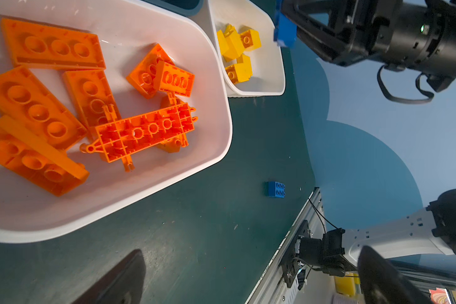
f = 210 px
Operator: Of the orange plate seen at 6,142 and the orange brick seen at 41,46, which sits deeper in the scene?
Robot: The orange brick.
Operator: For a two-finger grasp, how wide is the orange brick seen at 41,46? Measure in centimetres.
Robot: 3.6 centimetres.
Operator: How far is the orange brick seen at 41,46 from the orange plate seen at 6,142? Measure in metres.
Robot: 0.078 metres.
